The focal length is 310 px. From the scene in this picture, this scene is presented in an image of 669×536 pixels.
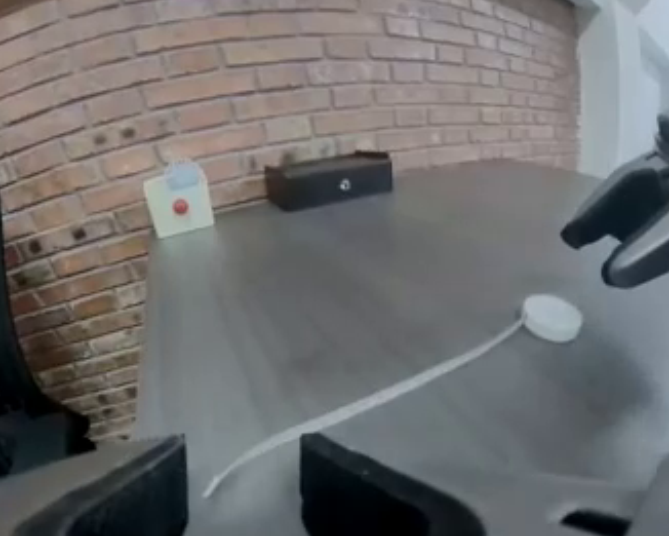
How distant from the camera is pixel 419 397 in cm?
19.4

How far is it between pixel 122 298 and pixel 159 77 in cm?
51.3

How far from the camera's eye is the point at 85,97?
0.448m

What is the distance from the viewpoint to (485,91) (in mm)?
974

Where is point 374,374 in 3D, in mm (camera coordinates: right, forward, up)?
(30, 213, -73)

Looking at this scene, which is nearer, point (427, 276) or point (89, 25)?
point (427, 276)

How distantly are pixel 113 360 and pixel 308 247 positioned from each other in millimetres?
634

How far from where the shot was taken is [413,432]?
170 mm

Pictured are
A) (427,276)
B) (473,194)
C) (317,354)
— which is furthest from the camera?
(473,194)

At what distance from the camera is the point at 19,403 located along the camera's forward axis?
0.295 m

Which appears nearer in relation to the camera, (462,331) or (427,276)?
(462,331)

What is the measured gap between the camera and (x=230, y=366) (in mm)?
219

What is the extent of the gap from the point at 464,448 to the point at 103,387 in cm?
88.2

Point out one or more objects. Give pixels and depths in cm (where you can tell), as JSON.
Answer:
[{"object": "case", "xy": [548, 317]}, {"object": "tape", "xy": [411, 383], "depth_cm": 20.6}]

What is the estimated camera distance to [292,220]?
0.553 meters

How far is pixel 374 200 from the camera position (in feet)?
2.112

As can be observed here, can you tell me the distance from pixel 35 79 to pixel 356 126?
2.430 feet

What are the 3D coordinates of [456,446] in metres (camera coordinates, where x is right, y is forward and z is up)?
(0.073, 0.161, -0.097)
